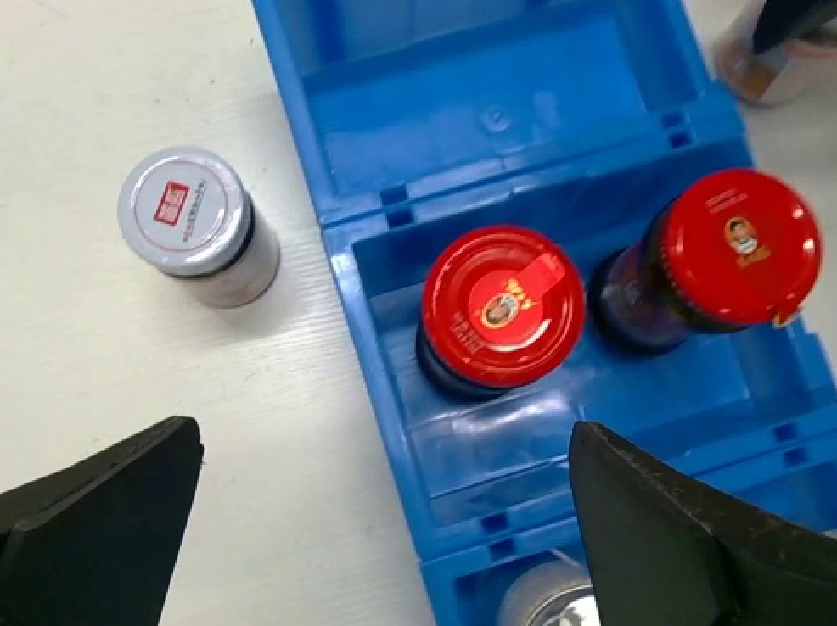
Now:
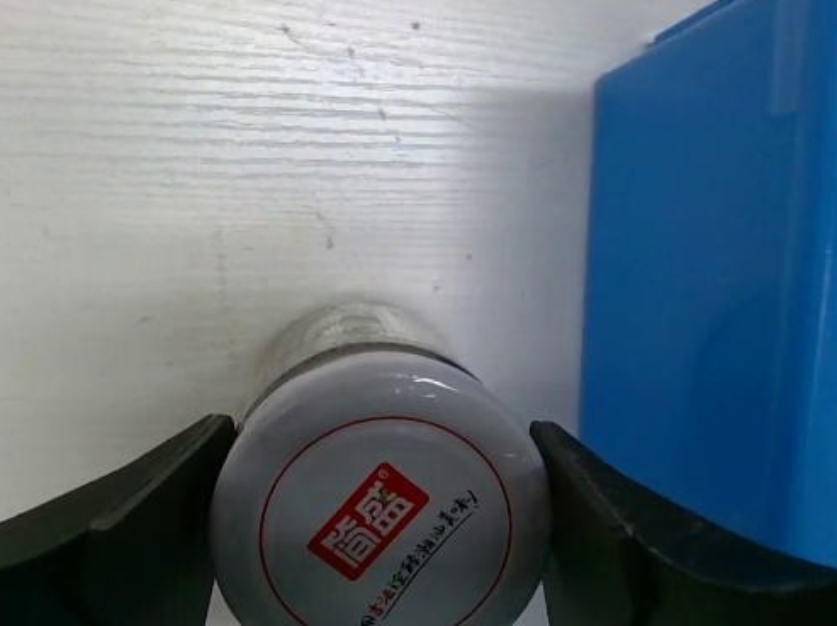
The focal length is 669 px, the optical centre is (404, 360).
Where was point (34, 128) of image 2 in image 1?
[56, 168]
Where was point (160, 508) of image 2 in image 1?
on the gripper
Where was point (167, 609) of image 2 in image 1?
on the gripper
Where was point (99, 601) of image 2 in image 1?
on the gripper
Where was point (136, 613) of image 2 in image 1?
on the gripper
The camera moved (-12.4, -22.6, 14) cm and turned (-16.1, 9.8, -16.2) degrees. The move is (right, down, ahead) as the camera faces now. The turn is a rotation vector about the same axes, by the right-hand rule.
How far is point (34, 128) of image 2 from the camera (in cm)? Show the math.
In image 1: (56, 168)
Lens distortion: small
Corrected for the turn = (56, 168) rotated by (16.1, -9.8, 16.2) degrees = (-60, -241)
Disparity in y = -241 - 128 = -369 px
Pixels from centre = -241 - 360 = -601 px
Depth = (focal length * move down - pixels from centre * move ahead) / disparity = (669 * (-22.6) - (-601) * 14) / (-369) = (-15119.4 - (-8414)) / (-369) = -6705.4 / (-369) = 18.2 cm
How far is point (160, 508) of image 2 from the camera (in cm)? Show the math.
In image 1: it moves with the camera, so can't triangulate
Depth by eye ~ 10.3 cm
